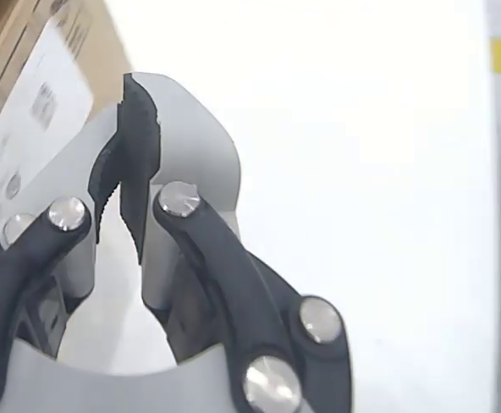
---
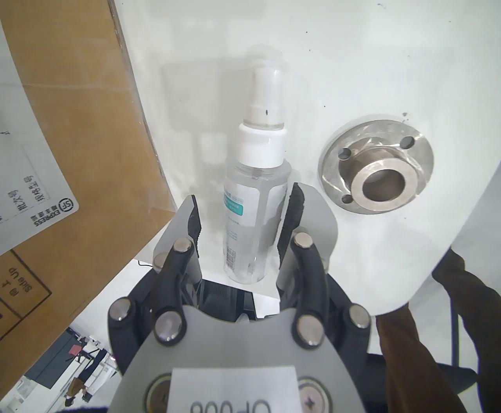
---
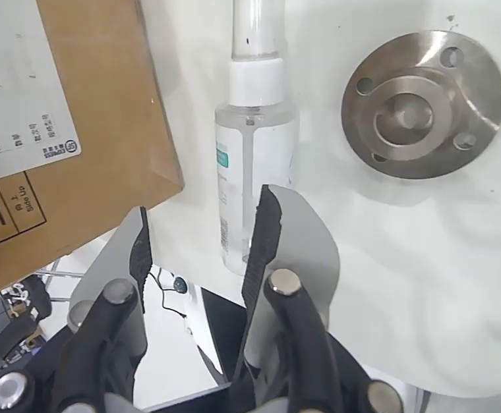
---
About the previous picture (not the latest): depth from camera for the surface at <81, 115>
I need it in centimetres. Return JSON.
{"answer_cm": 10.0}

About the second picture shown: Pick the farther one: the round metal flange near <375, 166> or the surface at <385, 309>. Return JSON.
{"answer": "surface at <385, 309>"}

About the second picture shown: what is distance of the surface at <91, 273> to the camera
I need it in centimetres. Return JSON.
{"answer_cm": 10.8}

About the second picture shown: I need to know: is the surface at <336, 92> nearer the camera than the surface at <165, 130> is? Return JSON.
{"answer": true}

